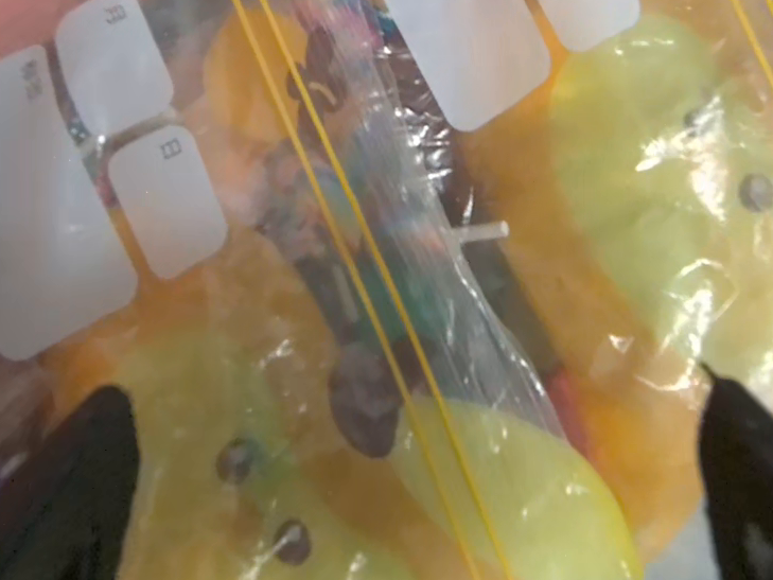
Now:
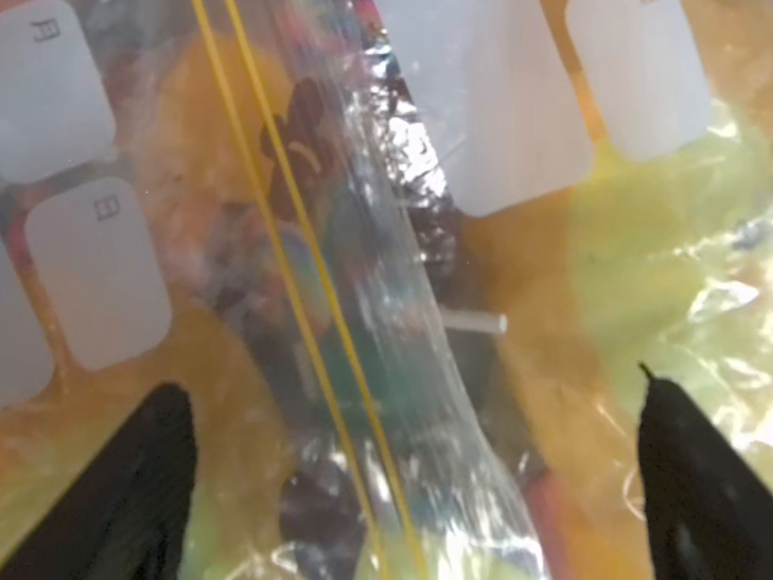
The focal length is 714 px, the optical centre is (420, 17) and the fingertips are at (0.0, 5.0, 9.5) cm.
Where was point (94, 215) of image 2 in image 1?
[161, 155]
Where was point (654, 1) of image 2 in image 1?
out of view
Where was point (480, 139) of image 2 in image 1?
[463, 66]
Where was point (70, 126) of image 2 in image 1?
[139, 89]
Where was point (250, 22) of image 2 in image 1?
out of view
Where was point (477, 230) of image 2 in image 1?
[470, 144]
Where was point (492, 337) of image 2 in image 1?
[497, 242]
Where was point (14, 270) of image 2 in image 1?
[103, 206]
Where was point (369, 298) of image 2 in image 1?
[388, 213]
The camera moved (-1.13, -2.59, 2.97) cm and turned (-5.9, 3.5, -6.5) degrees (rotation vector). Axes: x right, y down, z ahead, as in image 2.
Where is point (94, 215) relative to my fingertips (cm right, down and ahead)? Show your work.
Same point in image 1: (161, 155)
Lens distortion: small
Without the rotation = (161, 155) rotated by (5.9, -3.5, 6.5) degrees = (104, 50)
Parallax in y = 50 - 215 = -165 px
Pixels from centre = 50 - 17 = 33 px
Depth = (focal length * move down - pixels from centre * move ahead) / parallax = (714 * (-2.59) - 33 * 2.97) / (-165) = (-1849.26 - 98.01) / (-165) = -1947.27 / (-165) = 11.8 cm
Right of the camera ≈ -5.4 cm
Down from the camera ≈ 3.1 cm
From the fingertips = (right, down, depth) - fingertips = (-5.4, 3.1, 11.8) - (0.0, 5.0, 9.5) = (-5.4, -1.9, 2.3) cm
Would the fingertips close on that exact spot? no
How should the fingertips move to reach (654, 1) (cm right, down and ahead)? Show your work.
Same point in image 1: out of view, so can't triangulate
Depth by eye ≈ 11.9 cm
Right of the camera = (x - centre x) * depth / focal length = (654 - 420) * 11.9 / 714 = 3.9 cm
Down from the camera = (y - centre y) * depth / focal length = (1 - 17) * 11.9 / 714 = -0.3 cm
From the fingertips = (right, down, depth) - fingertips = (3.9, -0.3, 11.9) - (0.0, 5.0, 9.5) = (3.9, -5.3, 2.4) cm
Would the fingertips close on that exact spot? no
